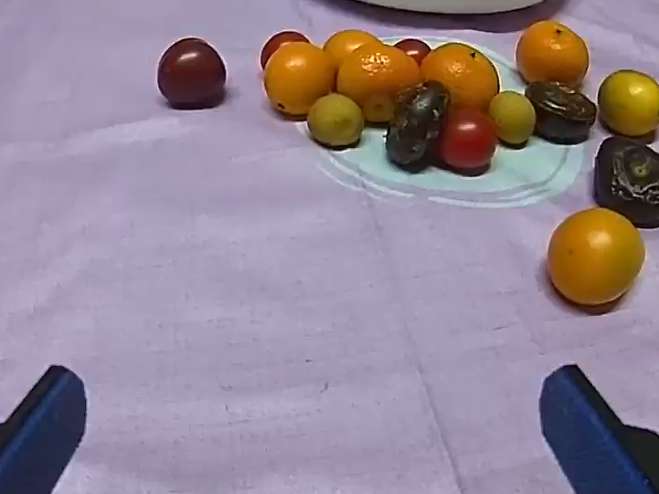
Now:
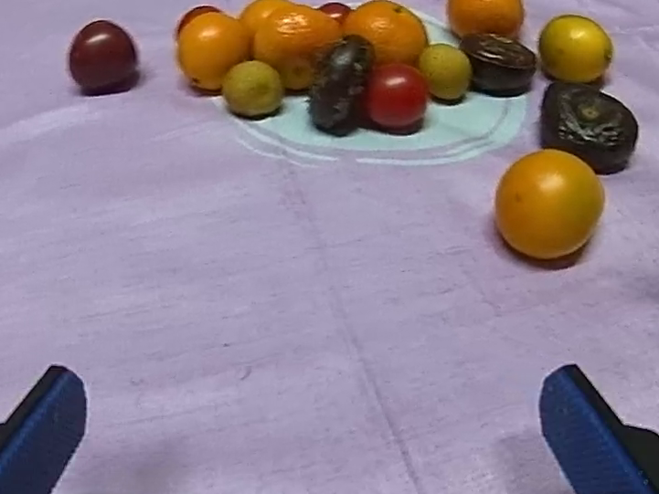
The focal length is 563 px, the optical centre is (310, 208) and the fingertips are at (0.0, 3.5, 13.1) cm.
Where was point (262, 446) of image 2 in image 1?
[336, 452]
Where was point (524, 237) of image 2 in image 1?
[571, 285]
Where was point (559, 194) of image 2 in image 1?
[605, 250]
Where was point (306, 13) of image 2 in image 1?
[388, 52]
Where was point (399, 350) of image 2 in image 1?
[457, 377]
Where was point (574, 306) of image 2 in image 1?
[608, 350]
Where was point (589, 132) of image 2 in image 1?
[638, 190]
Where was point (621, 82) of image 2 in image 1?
out of view
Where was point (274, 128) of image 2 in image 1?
[354, 160]
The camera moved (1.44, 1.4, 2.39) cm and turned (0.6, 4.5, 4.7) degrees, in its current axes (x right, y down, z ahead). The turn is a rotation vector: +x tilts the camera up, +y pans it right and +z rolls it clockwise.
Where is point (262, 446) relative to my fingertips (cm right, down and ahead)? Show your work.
In image 1: (336, 452)
Lens distortion: too large to triangulate
Depth: about 14.1 cm
Right of the camera: about -1.3 cm
Down from the camera: about 6.4 cm
Offset = (right, down, depth) - fingertips = (-1.3, 6.4, 14.1) - (0.0, 3.5, 13.1) = (-1.3, 2.9, 1.0) cm
Between the fingers? no
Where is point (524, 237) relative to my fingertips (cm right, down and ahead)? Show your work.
In image 1: (571, 285)
Lens distortion: too large to triangulate
Depth: about 17.8 cm
Right of the camera: about 7.1 cm
Down from the camera: about 1.0 cm
Offset = (right, down, depth) - fingertips = (7.1, 1.0, 17.8) - (0.0, 3.5, 13.1) = (7.1, -2.5, 4.7) cm
Between the fingers? no
